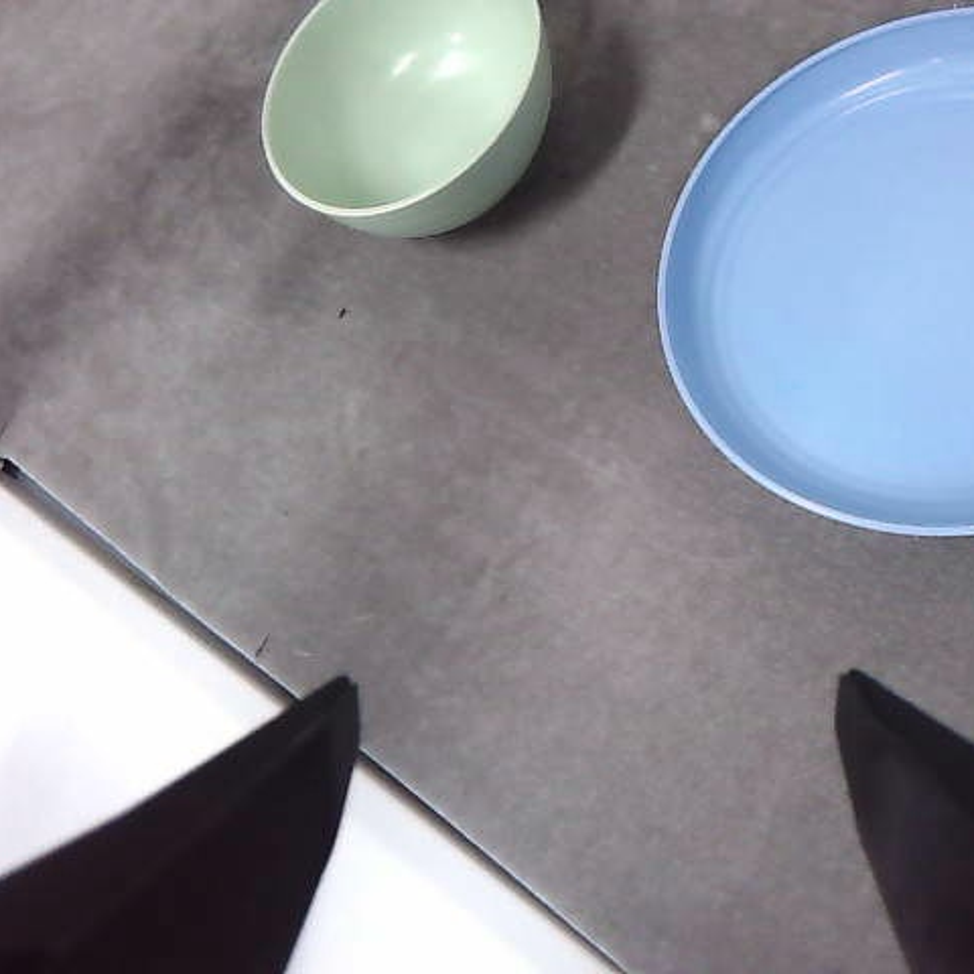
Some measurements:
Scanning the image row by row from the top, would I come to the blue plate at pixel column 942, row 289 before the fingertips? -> Yes
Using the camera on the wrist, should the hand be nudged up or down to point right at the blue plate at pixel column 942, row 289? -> Up
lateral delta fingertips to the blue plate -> Right by 127 mm
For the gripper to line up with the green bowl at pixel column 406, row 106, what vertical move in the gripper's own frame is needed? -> Up by 82 mm
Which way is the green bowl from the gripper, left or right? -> Left
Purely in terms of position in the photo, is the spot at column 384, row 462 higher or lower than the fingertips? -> Higher
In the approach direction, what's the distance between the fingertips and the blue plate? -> About 237 mm
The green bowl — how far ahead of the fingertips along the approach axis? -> About 386 mm
